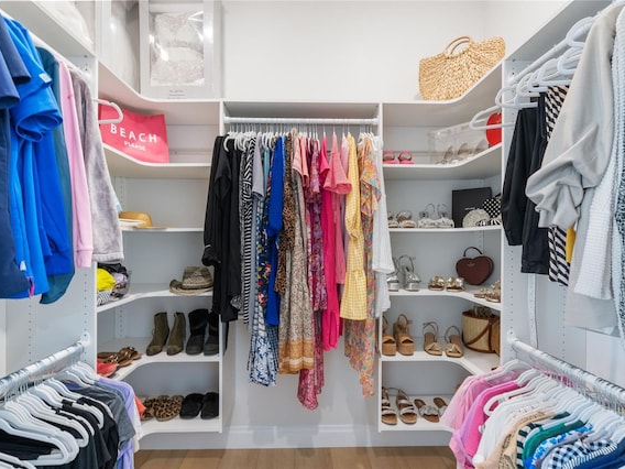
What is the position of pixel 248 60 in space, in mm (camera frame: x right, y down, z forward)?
(-430, -1161, 2169)

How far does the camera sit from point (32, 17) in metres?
1.06

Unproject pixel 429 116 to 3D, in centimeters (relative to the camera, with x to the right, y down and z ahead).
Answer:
(72, -73, 201)

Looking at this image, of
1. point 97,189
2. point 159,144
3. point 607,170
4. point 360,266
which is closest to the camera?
point 607,170

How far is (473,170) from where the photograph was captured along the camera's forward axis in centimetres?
190

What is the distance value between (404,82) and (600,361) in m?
1.84

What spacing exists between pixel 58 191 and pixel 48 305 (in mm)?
694

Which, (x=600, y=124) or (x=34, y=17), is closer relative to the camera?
(x=600, y=124)

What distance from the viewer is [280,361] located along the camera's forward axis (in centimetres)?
163

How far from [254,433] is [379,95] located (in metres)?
2.36

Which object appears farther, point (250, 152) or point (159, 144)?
point (159, 144)

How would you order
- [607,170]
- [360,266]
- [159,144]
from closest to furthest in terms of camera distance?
[607,170] → [360,266] → [159,144]

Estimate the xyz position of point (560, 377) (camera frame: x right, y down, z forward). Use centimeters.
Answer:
(86, 49, 114)

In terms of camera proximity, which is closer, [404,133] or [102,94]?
[102,94]

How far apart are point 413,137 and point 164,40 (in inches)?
65.2

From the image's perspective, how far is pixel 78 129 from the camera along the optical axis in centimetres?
98

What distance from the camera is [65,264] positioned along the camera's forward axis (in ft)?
2.80

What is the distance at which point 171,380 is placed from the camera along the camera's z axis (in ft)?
6.94

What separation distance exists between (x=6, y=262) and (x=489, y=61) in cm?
210

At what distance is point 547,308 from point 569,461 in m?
0.70

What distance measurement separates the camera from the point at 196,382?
2119 millimetres

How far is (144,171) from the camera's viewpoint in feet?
6.20

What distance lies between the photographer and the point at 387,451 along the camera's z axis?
203cm
